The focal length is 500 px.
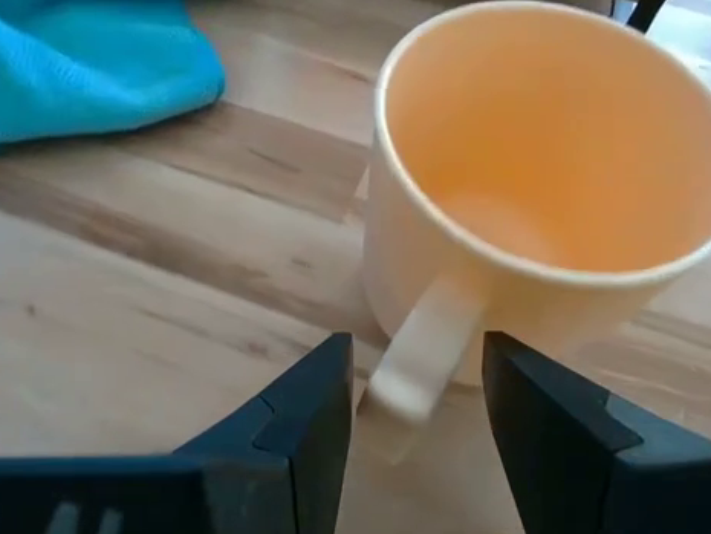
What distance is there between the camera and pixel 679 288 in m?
0.197

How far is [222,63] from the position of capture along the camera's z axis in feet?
0.805

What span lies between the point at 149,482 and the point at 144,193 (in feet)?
0.627

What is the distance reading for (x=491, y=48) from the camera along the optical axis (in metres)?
0.135

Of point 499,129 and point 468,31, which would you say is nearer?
point 468,31

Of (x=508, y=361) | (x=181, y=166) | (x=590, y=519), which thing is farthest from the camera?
(x=181, y=166)

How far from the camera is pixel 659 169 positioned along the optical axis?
5.06 inches

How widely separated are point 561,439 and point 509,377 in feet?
0.060

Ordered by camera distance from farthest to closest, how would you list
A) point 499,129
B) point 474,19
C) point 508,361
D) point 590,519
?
1. point 499,129
2. point 474,19
3. point 508,361
4. point 590,519

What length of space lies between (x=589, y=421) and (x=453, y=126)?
0.365 feet

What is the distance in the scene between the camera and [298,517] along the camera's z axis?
6.0cm

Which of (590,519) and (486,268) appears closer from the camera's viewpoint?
(590,519)

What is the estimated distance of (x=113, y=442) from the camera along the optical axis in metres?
0.160

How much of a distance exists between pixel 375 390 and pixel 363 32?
224 mm

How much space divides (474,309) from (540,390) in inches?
1.08

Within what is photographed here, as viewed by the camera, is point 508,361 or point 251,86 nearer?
point 508,361

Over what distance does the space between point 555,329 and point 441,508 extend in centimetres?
8.1

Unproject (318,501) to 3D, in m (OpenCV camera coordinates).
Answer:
(-0.005, 0.034, 0.072)

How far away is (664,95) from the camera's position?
4.88 inches

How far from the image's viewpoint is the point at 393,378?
0.310ft

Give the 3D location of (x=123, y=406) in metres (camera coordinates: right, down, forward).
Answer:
(-0.077, 0.046, 0.166)

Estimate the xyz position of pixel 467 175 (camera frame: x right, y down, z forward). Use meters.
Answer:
(0.040, -0.033, 0.174)

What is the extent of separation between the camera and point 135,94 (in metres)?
0.212
